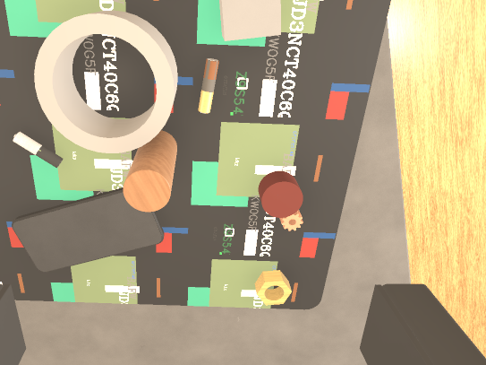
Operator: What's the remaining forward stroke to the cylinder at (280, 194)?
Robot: roughly 9.1 inches
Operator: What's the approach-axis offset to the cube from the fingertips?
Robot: roughly 8.2 inches
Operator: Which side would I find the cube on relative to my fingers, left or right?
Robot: right
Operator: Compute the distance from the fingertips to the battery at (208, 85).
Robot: roughly 9.5 inches
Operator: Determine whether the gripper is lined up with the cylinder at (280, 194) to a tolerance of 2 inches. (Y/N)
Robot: N
